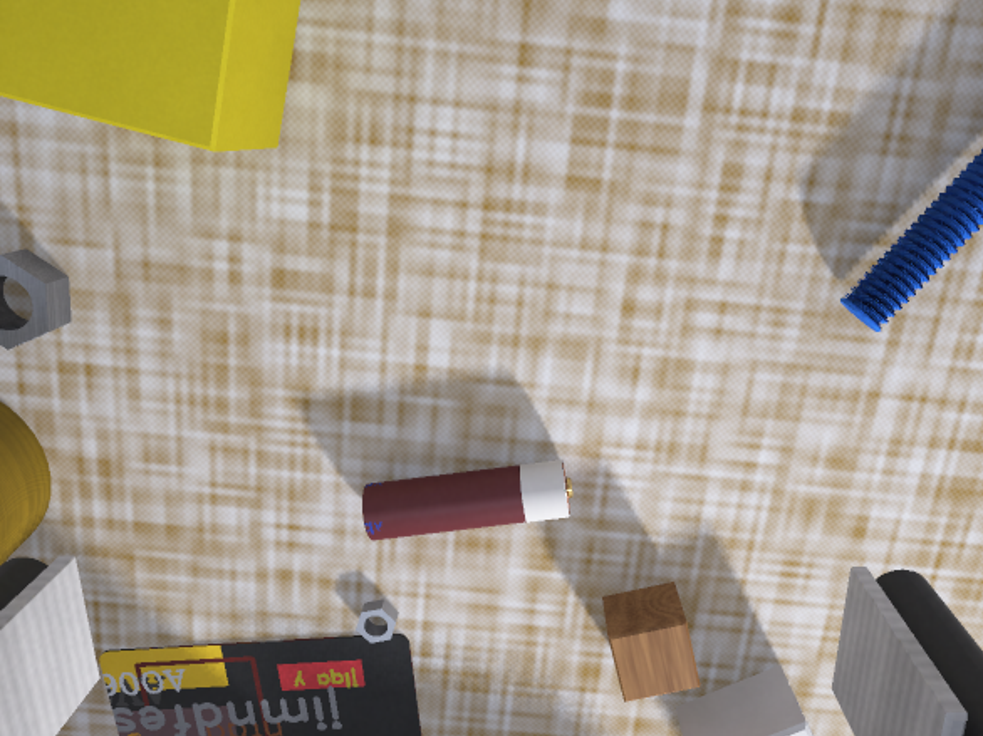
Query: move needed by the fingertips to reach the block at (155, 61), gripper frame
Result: left by 0.059m, up by 0.067m, forward by 0.070m
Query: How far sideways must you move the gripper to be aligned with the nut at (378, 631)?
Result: left by 0.035m
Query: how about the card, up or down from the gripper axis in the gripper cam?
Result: down
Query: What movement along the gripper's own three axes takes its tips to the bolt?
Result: right by 0.102m, up by 0.041m, forward by 0.097m
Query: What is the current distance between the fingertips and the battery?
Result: roughly 0.099m
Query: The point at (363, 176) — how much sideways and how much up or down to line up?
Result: left by 0.032m, up by 0.044m
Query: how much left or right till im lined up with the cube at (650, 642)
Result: right by 0.036m
